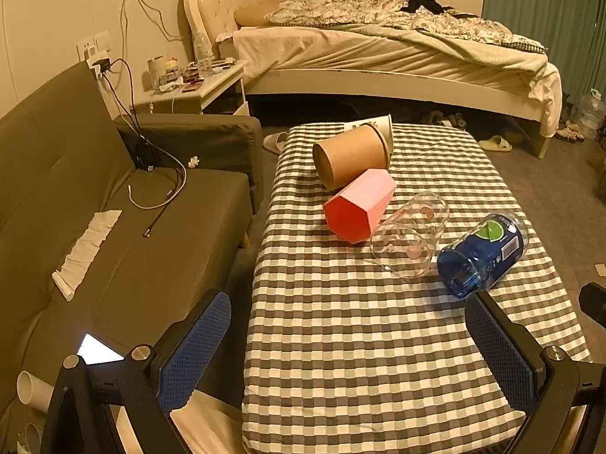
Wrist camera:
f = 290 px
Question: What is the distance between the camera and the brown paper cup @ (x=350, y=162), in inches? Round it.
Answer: 15 inches

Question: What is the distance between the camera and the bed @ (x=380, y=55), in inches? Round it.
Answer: 50 inches

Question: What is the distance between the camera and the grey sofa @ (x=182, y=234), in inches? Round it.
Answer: 25 inches

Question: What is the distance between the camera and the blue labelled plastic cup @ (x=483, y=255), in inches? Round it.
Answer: 11 inches

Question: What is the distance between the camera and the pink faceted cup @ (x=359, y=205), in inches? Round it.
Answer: 13 inches

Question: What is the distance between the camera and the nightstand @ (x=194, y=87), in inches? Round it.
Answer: 36 inches

